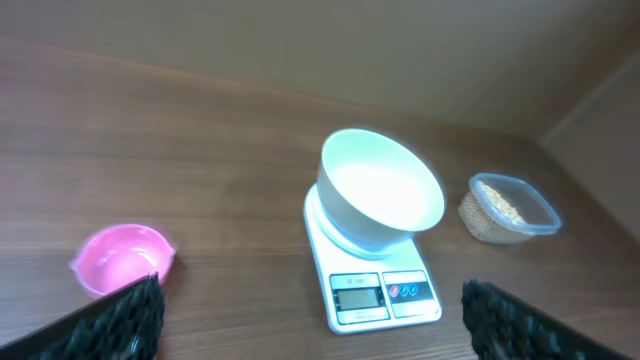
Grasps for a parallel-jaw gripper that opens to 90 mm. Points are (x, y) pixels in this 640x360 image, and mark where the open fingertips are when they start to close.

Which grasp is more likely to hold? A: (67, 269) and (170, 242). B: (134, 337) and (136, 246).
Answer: A

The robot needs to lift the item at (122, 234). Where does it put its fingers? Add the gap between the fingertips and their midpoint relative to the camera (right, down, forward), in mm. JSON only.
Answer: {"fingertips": [[69, 271], [175, 253]], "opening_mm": 89, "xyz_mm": [-188, 78, 311]}

